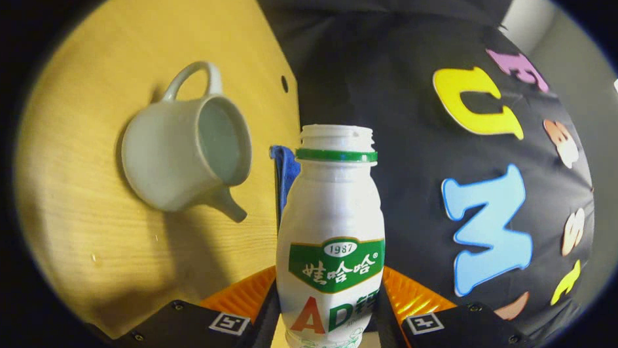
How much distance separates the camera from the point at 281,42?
Roughly 53.7 cm.
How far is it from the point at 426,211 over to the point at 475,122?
They're about 33.1 cm apart.
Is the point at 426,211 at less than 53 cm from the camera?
yes
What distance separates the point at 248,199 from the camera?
That's 25.4 cm.
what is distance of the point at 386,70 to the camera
The point at 386,70 sits about 53.5 cm away.
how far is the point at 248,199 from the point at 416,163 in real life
Roughly 39.9 cm in a straight line.
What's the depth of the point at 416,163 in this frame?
46.1 cm from the camera.
